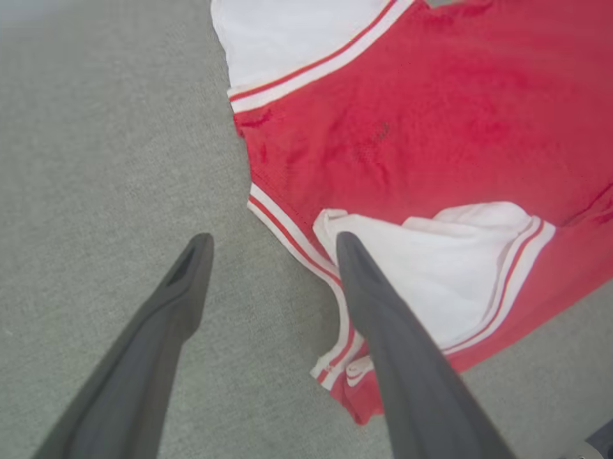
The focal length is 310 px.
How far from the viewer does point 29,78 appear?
23.1 cm

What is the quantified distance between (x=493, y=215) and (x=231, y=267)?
0.166m

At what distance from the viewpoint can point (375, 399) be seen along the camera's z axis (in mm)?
182

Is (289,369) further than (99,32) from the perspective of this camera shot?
No

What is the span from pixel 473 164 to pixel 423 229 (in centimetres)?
7.3

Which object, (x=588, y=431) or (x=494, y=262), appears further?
(x=588, y=431)

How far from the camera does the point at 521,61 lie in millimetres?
248

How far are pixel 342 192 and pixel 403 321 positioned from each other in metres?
0.144

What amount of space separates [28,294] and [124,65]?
18.4 cm

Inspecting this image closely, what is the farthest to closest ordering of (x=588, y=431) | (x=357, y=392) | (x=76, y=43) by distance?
(x=76, y=43) > (x=588, y=431) > (x=357, y=392)

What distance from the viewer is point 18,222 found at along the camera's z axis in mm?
199

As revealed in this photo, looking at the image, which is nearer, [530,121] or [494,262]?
[494,262]

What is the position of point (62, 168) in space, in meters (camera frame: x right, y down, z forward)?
(-0.176, -0.044, 0.210)

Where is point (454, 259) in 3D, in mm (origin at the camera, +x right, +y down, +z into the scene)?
(87, 18, 189)

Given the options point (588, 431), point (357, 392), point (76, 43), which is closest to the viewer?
point (357, 392)

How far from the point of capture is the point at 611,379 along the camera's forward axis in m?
0.221

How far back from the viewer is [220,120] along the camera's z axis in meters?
0.223

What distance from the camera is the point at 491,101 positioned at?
0.778 feet

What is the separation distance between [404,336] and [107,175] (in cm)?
22.2

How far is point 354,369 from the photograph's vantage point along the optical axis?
176mm

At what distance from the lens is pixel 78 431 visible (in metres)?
0.049

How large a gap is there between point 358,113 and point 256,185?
0.303 feet

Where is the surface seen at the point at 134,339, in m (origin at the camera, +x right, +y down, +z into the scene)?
(-0.036, 0.023, 0.064)
